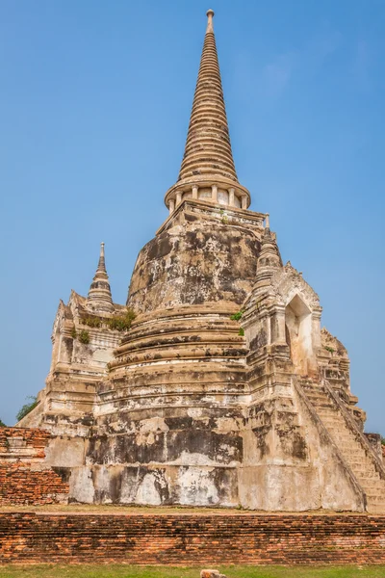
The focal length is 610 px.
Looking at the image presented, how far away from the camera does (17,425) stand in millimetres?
20844

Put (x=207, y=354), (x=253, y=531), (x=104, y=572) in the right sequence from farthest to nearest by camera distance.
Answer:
(x=207, y=354), (x=253, y=531), (x=104, y=572)

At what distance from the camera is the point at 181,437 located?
15.8 meters

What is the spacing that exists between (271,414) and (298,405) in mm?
711

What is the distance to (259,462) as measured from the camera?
47.9ft

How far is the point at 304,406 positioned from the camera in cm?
1457

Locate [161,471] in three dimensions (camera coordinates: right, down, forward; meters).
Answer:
(-0.78, 4.57, 15.29)

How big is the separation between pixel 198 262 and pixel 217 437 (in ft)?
21.1

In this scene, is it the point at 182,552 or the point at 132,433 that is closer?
the point at 182,552

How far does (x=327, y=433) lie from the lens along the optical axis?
13.8 meters

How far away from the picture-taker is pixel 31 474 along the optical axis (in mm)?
15977

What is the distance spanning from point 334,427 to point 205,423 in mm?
3293

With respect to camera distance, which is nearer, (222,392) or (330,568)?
(330,568)

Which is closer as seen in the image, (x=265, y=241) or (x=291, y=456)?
(x=291, y=456)

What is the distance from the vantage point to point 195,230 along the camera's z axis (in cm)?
2066

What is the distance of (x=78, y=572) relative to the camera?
28.3 feet

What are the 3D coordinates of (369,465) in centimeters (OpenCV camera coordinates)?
(409, 409, 1413)

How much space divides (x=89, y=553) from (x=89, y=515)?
2.23 ft

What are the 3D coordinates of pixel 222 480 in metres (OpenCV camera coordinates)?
(0.75, 4.72, 15.06)

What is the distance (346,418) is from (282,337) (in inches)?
101

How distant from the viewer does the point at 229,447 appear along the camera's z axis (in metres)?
15.6

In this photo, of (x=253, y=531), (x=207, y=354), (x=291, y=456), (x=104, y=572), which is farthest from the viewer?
(x=207, y=354)

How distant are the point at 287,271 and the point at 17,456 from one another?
30.0ft
